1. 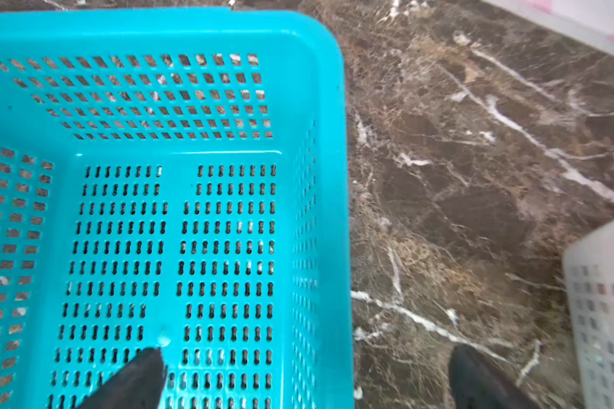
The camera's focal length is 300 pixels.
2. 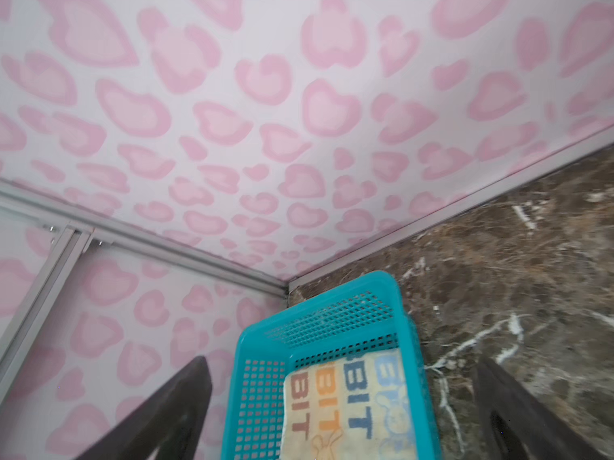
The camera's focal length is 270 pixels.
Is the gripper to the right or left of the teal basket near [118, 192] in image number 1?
right
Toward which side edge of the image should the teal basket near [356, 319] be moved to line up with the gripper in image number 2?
left
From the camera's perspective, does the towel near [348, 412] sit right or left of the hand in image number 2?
right
